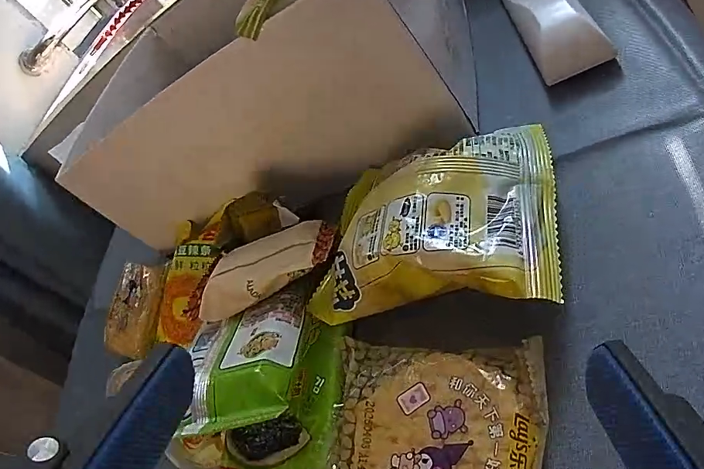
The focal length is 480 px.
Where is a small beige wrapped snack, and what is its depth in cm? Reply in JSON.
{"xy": [263, 268], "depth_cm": 21.4}
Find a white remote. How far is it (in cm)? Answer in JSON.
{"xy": [553, 24], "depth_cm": 24.1}
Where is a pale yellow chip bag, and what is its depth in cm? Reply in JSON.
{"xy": [449, 225], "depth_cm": 18.0}
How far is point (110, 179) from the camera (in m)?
0.298
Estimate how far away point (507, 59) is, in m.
0.286
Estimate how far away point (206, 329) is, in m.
0.222
